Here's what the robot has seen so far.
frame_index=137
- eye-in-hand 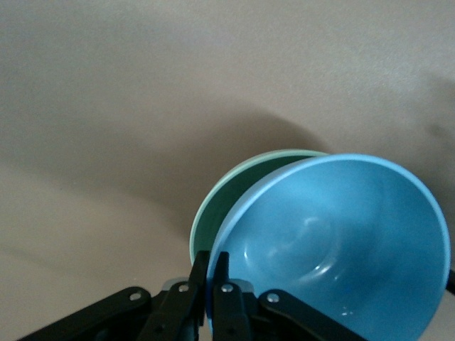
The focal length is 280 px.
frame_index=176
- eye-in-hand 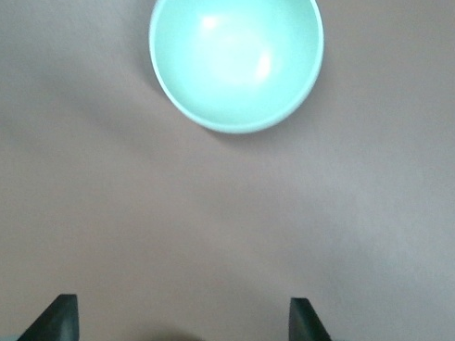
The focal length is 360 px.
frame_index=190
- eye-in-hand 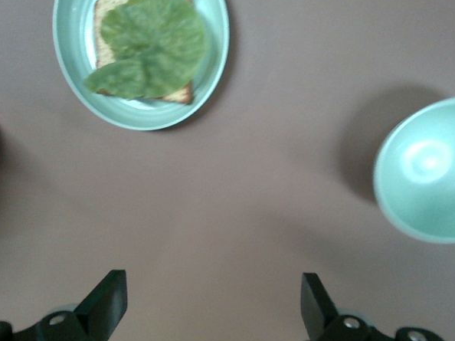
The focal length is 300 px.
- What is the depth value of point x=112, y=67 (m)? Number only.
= 0.31
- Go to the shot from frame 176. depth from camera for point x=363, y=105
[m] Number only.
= 0.35
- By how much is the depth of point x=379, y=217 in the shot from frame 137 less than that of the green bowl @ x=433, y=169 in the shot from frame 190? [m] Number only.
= 0.14
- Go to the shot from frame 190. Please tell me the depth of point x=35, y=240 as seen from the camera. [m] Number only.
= 0.45
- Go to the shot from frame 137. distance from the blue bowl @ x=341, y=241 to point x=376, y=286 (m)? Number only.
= 0.03
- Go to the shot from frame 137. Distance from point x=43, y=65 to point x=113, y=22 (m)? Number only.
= 0.06
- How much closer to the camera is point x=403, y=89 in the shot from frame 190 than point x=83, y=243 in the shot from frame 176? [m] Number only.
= 0.05
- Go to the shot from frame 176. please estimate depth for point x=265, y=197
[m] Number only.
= 0.36
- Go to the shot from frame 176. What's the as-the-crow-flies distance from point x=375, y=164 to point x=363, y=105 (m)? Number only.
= 0.06
